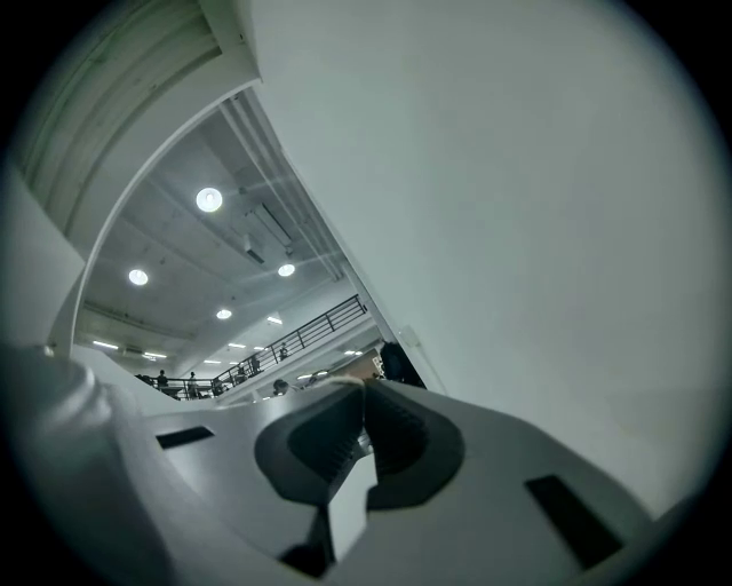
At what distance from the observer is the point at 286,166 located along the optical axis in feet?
9.56

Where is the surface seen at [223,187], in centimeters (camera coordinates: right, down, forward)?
(-365.0, -270.8, 322.7)

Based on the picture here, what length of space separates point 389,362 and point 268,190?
5335 millimetres

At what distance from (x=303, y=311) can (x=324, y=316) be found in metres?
1.13

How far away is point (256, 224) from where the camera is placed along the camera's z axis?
4.23 m

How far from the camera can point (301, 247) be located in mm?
5985

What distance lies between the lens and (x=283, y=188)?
3301 millimetres

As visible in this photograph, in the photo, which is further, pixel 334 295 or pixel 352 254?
pixel 334 295

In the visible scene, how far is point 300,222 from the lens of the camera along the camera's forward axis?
4.34 m

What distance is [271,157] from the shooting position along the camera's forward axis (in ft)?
8.54

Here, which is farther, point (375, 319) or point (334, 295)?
point (334, 295)

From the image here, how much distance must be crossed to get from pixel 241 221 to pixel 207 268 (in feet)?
7.73

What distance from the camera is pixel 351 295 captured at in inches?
282.11

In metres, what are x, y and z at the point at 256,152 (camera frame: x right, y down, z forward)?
(-2.074, -2.659, 2.387)

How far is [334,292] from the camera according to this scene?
7.38 meters

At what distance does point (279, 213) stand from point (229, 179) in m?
1.73
